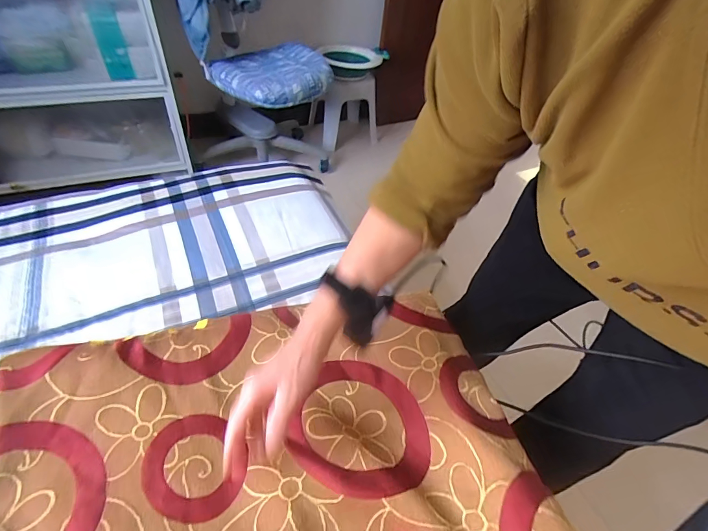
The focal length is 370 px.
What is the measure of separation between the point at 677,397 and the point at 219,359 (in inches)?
23.09

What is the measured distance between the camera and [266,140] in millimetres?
1658

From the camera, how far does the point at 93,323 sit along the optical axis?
0.56m

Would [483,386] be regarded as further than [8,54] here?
No

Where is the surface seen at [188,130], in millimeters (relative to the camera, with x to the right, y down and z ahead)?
(-816, -665, 1835)

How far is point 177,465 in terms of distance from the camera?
0.41m

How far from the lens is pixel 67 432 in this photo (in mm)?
420

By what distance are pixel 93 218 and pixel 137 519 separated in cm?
58.2

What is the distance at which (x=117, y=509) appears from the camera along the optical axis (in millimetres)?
380

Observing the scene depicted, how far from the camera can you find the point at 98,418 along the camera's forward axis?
431 millimetres

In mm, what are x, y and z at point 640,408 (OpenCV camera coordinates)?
(372, 186, 484)

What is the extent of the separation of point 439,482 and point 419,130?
379 millimetres

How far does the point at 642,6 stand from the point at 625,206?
3.67 inches

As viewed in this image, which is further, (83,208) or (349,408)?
(83,208)

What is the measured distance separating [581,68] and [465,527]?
425mm

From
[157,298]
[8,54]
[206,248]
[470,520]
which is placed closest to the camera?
[470,520]

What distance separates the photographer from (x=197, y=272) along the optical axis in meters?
0.65

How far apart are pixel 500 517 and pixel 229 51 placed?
1.88 metres

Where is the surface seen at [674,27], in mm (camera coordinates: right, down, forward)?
(123, -91, 143)

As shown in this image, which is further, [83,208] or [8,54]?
[8,54]

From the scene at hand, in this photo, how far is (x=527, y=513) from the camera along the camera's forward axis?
0.37 metres

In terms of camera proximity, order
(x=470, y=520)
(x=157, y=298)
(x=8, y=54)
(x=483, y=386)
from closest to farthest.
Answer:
(x=470, y=520), (x=483, y=386), (x=157, y=298), (x=8, y=54)

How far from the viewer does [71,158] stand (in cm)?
151.2
